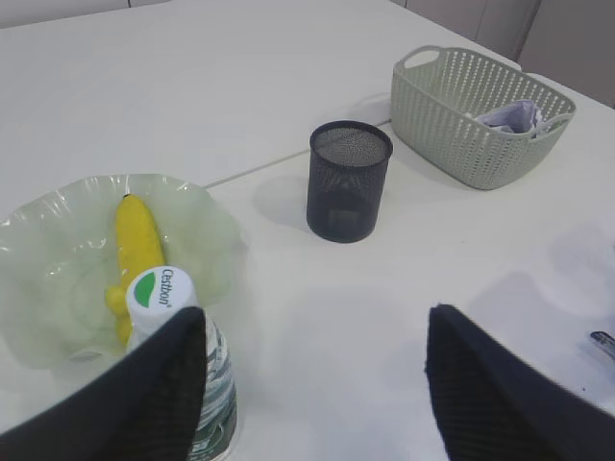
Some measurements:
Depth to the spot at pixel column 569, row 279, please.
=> 48.6 centimetres.
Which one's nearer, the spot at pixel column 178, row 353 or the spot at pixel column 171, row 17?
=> The spot at pixel column 178, row 353.
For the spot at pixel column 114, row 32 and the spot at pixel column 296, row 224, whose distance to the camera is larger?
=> The spot at pixel column 114, row 32.
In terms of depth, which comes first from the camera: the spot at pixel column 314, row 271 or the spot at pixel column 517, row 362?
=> The spot at pixel column 517, row 362.
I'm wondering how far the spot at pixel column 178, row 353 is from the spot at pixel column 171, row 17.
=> 94.6 centimetres.
